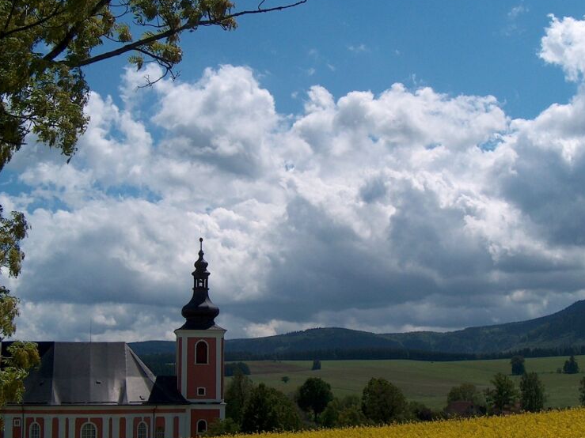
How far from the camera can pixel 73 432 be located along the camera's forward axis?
64.3 meters

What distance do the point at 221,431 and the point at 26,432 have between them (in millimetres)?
17829

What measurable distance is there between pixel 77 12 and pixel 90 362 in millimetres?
63466

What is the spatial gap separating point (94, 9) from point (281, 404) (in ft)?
191

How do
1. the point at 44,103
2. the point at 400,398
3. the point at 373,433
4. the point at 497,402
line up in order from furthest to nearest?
the point at 400,398 > the point at 497,402 > the point at 373,433 > the point at 44,103

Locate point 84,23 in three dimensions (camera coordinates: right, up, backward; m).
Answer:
(-2.38, 2.25, -9.29)

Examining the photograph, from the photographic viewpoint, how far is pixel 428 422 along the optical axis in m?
20.6

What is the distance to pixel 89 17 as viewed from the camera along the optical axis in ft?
31.0

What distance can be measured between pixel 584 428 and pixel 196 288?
5707cm

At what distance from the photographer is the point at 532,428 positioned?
16.0 m

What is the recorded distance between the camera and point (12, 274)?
9.72 m

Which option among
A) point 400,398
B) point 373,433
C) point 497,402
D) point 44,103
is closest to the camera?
point 44,103

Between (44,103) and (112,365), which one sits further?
(112,365)

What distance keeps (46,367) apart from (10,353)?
61.1 metres

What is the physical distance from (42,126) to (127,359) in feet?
210

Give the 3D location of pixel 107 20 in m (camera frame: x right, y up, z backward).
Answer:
(-2.43, 2.61, -10.63)

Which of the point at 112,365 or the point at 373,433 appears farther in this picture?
the point at 112,365

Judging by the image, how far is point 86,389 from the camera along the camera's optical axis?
6665 cm

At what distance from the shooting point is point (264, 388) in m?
65.2

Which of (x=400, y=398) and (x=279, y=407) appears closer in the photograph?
(x=279, y=407)

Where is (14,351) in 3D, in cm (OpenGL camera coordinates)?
(-329, -158, -968)

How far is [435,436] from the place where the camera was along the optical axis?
16435 mm

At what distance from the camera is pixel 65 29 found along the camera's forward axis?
9230 mm
